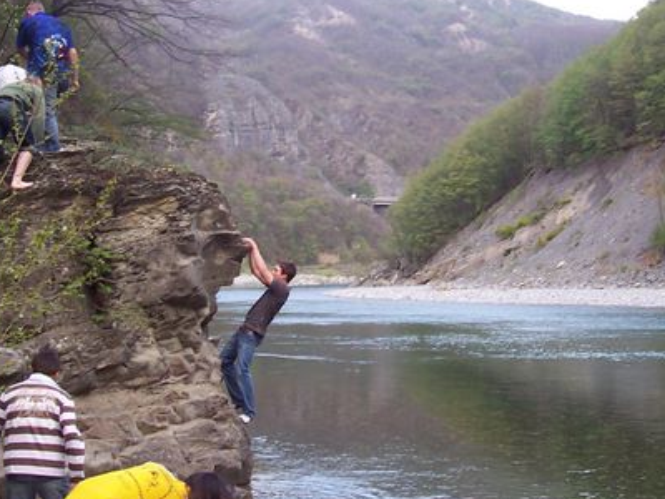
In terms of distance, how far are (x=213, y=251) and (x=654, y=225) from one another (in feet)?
213

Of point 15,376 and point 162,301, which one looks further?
point 162,301

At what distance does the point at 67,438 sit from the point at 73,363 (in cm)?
363

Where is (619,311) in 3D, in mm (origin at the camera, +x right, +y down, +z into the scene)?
(15176, 3293, 52026)

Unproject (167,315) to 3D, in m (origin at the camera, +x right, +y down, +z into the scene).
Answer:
(-2.05, 0.81, 12.32)

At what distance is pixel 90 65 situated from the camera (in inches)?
812

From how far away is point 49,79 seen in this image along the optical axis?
998cm

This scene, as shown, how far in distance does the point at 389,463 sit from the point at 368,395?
743 centimetres

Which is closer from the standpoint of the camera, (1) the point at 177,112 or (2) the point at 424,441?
(2) the point at 424,441

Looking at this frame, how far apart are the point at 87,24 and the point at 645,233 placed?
194 feet

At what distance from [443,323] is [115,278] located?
37.8 metres

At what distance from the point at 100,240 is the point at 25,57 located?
8.52 ft

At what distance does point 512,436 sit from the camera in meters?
16.2

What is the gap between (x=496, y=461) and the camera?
1429 centimetres

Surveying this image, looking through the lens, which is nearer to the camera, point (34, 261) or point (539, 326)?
point (34, 261)

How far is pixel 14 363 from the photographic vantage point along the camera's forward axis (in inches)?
380

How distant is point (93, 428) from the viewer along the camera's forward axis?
11146 millimetres

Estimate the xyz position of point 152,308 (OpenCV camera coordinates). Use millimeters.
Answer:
(-2216, 722, 12191)

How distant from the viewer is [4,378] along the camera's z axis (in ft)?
31.5

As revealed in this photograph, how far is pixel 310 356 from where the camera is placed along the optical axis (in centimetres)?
3143

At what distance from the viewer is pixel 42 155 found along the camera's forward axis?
37.5ft

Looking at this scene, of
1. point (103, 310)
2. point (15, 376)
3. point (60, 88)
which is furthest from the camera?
point (60, 88)

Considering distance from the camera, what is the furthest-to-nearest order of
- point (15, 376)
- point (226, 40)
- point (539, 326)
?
point (539, 326), point (226, 40), point (15, 376)
